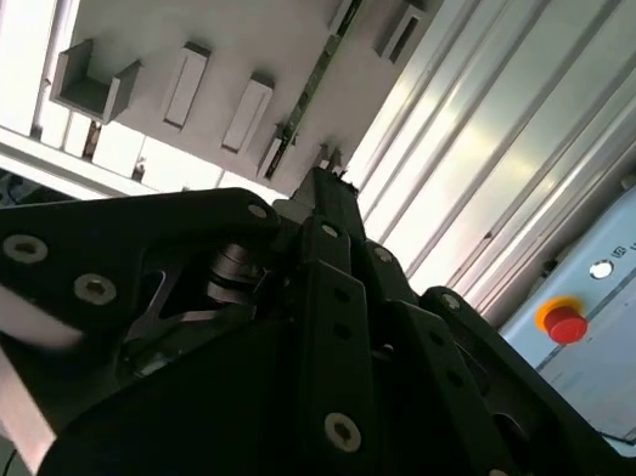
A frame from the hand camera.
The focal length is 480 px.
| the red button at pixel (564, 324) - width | 3.1 cm |
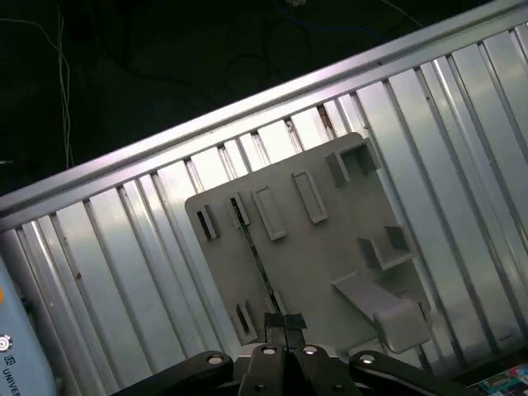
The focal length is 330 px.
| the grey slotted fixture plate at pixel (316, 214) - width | 20.0 cm |
